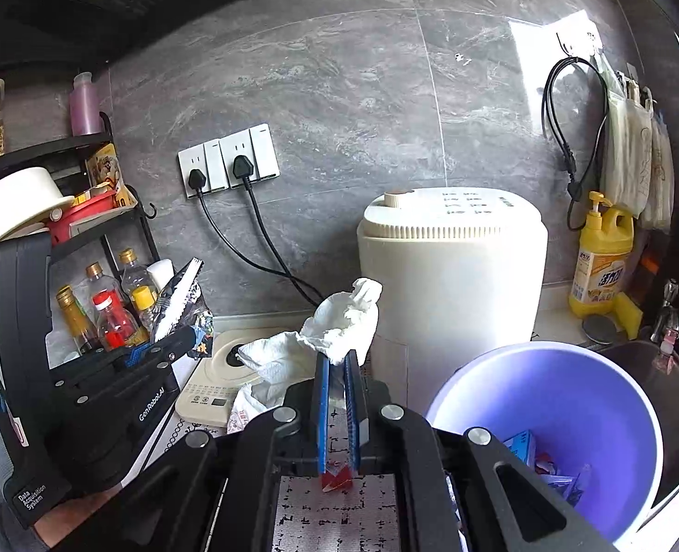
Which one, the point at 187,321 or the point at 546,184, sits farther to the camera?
the point at 546,184

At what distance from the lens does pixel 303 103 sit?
372 mm

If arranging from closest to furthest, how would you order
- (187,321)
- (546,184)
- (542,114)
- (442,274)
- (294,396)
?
(294,396) → (187,321) → (442,274) → (542,114) → (546,184)

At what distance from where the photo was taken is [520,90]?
1.048ft

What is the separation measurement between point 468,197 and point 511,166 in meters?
0.175

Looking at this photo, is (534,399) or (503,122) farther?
(503,122)

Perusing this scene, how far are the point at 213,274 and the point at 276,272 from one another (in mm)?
148

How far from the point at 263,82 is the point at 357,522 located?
595mm

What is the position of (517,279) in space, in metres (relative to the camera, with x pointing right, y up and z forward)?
(0.156, -0.002, 0.215)

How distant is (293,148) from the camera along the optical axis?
0.405 metres

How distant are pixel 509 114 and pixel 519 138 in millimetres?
43

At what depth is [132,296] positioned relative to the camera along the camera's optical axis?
15.77 inches

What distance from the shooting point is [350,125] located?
384 millimetres

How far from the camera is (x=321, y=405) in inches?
3.26

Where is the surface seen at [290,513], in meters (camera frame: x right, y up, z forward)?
(-0.053, -0.263, 0.231)

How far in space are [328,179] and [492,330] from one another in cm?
31.6

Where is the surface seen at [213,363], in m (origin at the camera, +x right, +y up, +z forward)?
(-0.226, -0.155, 0.457)

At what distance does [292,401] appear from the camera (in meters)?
0.086

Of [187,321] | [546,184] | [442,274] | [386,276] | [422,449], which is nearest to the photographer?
[422,449]

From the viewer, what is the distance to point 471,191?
329mm

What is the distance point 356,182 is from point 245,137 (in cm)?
18.9

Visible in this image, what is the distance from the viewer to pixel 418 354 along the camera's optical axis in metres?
0.271

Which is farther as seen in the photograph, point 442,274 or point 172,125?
point 172,125
